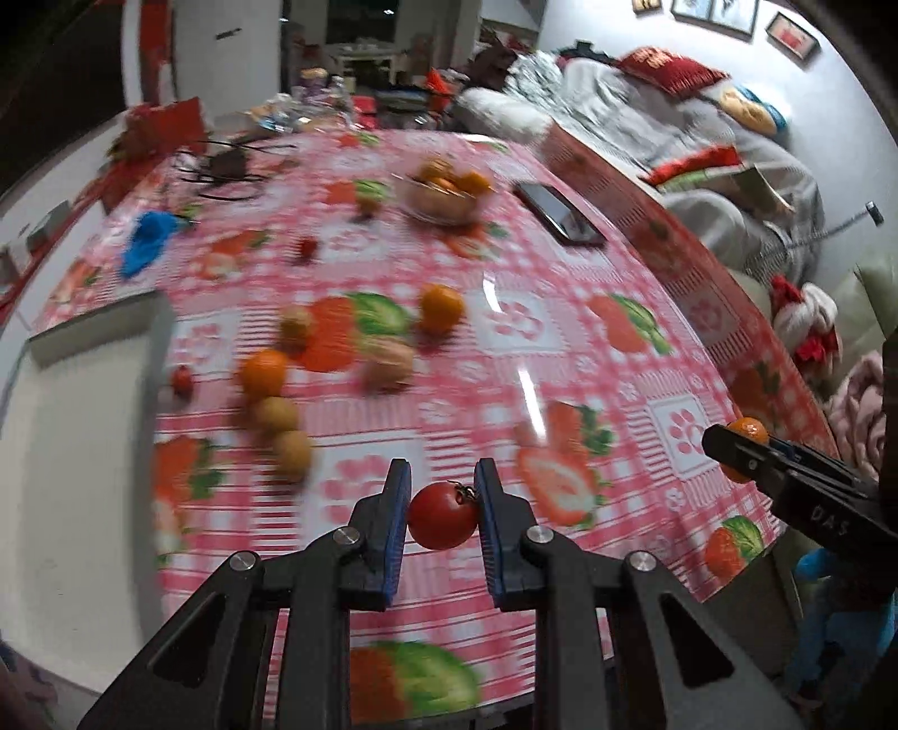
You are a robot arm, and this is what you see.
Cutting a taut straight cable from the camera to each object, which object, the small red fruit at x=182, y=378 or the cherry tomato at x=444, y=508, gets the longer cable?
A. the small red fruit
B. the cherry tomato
A

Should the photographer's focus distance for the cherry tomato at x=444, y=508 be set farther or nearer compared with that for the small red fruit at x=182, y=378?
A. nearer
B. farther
A

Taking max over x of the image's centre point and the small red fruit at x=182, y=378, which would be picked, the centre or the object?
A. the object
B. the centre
B

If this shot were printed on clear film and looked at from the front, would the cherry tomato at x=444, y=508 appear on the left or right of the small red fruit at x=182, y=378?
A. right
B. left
A

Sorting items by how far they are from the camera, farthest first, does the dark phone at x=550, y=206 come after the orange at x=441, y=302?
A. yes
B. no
B

